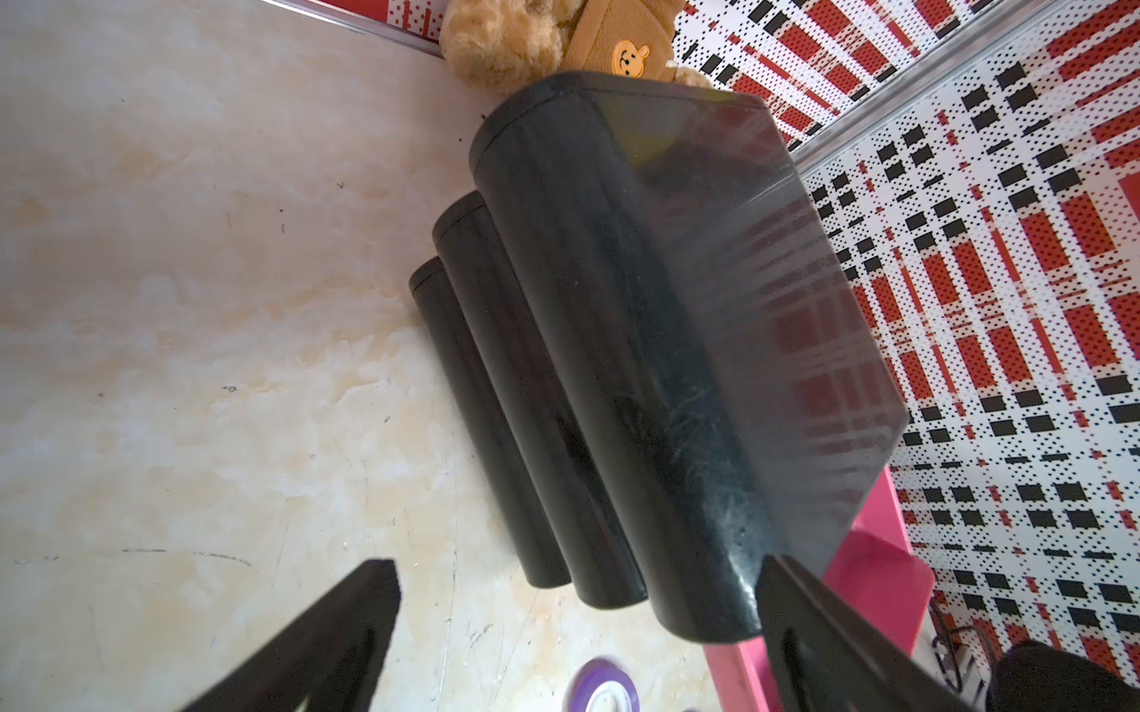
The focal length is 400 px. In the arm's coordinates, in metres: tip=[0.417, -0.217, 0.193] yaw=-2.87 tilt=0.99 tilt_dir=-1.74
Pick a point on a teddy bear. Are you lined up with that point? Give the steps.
Teddy bear: pixel (505, 43)
Going straight down, the gripper lands at: (407, 549)
Offset right in the picture ≈ 0.002 m
Offset up in the picture ≈ 0.306 m
Picture right, in the arm's axes = (cos(yaw), sin(yaw)) = (cos(-2.87), sin(-2.87)) = (-0.963, -0.268)
Picture up, in the arm's axes = (-sin(yaw), cos(yaw)) = (0.268, -0.963)
Move = offset right × picture right + offset up × picture up = 0.002 × (-0.963, -0.268) + 0.306 × (0.268, -0.963) = (0.080, -0.295) m
Goal = tip + move = (0.417, -0.217) + (0.080, -0.295) = (0.497, -0.512) m
Length of the move = √(0.080² + (-0.295)²) = 0.306 m
Lined up (within 0.02 m)? 0.306 ≥ 0.02, so no
